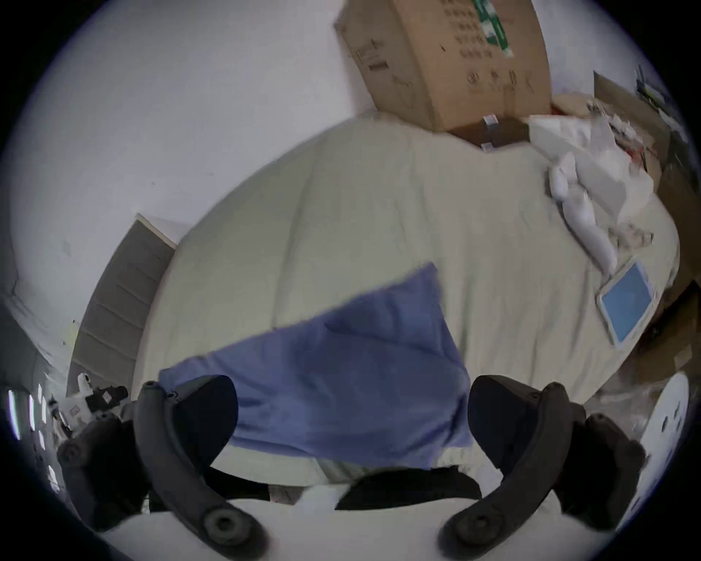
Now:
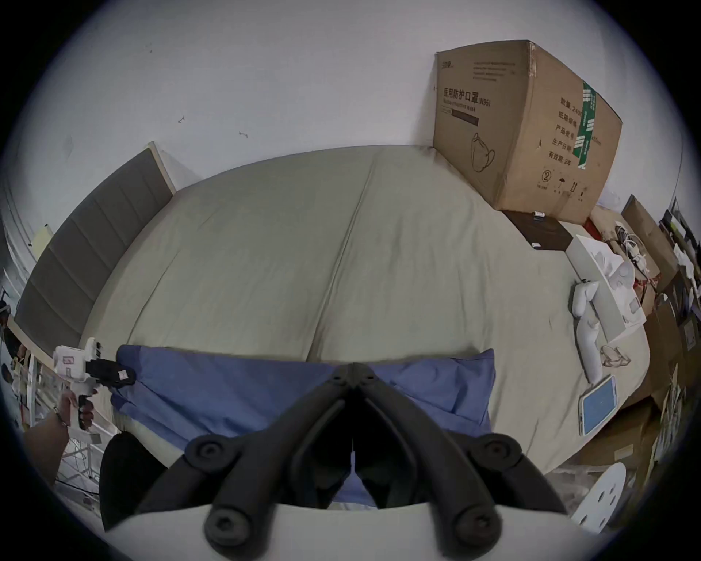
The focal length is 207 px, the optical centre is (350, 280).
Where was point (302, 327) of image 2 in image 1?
[268, 305]
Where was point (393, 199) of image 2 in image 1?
[335, 170]
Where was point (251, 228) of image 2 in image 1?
[231, 247]
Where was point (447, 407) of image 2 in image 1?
[390, 337]
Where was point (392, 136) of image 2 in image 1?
[334, 116]
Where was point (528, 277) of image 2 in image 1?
[482, 180]
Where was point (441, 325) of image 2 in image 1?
[382, 259]
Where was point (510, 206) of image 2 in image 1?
[452, 124]
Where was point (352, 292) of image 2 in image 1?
[302, 262]
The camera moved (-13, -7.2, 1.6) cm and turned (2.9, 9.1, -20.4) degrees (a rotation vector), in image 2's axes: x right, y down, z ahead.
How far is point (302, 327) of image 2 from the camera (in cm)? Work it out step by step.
Match in image 1: (268, 305)
Lens distortion: small
With the camera's turn undone = (268, 305) rotated by (-2.9, -9.1, 20.4) degrees = (221, 279)
Shift in x = 221 - 302 = -81 px
Pixels from centre = 221 - 350 = -129 px
Depth = (focal length × move right - pixels from centre × move ahead) / shift = (207 × (-13) - (-129) × 1.6) / (-81) = (-2691 - (-206.4)) / (-81) = -2484.6 / (-81) = 30.7 cm
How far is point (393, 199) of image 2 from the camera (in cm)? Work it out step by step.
Match in image 1: (335, 170)
Lens distortion: too large to triangulate
Estimated depth ≈ 50.1 cm
